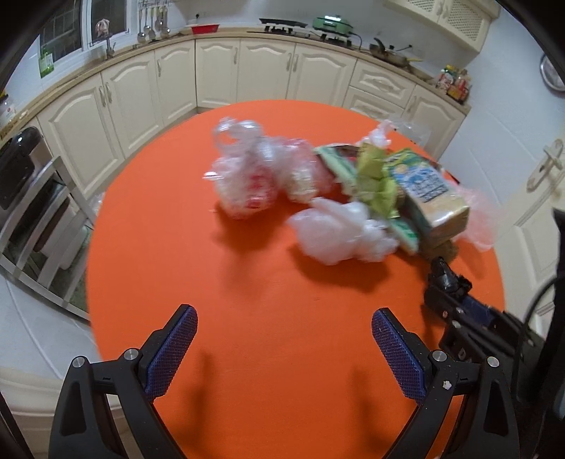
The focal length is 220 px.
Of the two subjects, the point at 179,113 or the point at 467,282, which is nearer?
the point at 467,282

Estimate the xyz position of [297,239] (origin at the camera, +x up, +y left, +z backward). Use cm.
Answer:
(1.0, -1.3, -19.5)

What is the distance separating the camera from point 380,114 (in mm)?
1236

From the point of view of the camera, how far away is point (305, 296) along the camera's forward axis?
0.611 ft

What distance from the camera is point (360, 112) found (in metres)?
1.29

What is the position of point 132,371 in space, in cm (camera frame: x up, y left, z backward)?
(-4.7, 5.8, -6.2)

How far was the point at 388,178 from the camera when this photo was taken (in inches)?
7.55

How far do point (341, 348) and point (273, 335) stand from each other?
57mm

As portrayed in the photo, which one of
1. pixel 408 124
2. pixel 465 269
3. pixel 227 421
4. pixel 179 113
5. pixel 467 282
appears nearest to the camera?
pixel 227 421

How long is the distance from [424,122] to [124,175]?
1.70 meters

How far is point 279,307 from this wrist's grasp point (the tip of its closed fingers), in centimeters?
4.9

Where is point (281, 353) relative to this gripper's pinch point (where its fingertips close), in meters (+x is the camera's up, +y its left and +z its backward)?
(-0.044, 0.001, -0.028)

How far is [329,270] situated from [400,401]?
0.14m

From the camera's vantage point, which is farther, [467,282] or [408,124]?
[408,124]

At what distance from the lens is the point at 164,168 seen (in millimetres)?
246

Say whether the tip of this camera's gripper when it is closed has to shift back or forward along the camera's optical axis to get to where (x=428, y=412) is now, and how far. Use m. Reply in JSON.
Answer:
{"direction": "back", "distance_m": 0.085}

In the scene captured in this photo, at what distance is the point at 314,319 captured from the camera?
176mm

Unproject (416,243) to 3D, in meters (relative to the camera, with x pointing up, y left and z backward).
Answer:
(0.007, -0.136, -0.196)

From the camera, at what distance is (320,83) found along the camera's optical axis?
1208 mm

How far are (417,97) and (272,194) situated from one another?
155.0cm

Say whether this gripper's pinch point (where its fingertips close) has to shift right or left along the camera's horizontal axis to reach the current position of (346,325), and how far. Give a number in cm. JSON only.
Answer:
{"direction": "right", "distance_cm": 5.5}

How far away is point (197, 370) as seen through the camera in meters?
0.14

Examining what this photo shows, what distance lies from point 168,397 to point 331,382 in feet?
0.42

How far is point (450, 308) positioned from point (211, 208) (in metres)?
0.23

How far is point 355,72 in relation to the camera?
1055mm

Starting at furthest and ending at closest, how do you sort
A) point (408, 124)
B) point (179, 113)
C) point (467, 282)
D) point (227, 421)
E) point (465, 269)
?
point (179, 113) → point (408, 124) → point (465, 269) → point (467, 282) → point (227, 421)

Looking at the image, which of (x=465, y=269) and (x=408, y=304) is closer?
(x=408, y=304)
